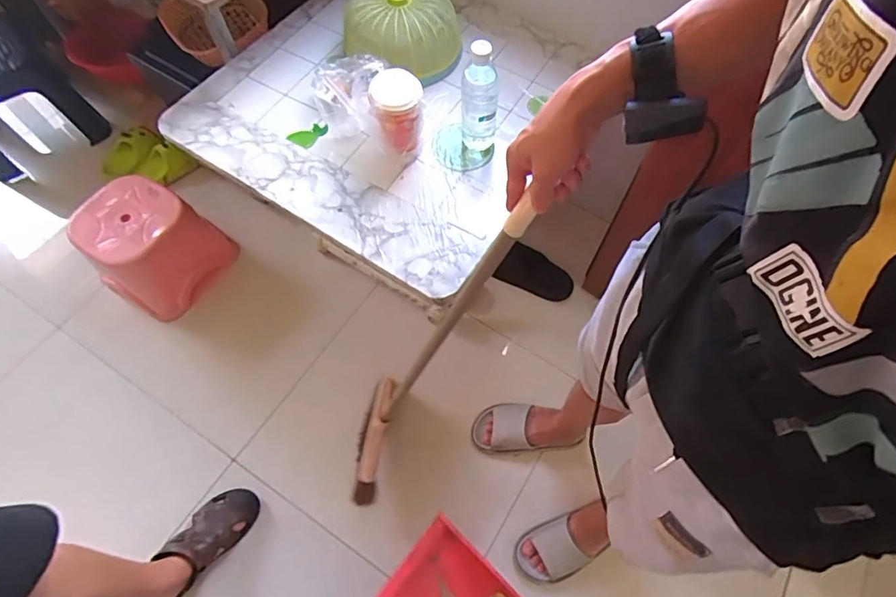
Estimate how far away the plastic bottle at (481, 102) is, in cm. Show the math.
Edges: (480, 38), (478, 152)
Physical size ≈ 19.8 cm
Apparent size = √((480 − 478)² + (152 − 38)²) = 114 px
Focal length ≈ 530 px
Depth = focal length × physical size ÷ apparent size = 530 × 19.8 ÷ 114 = 92.1 cm
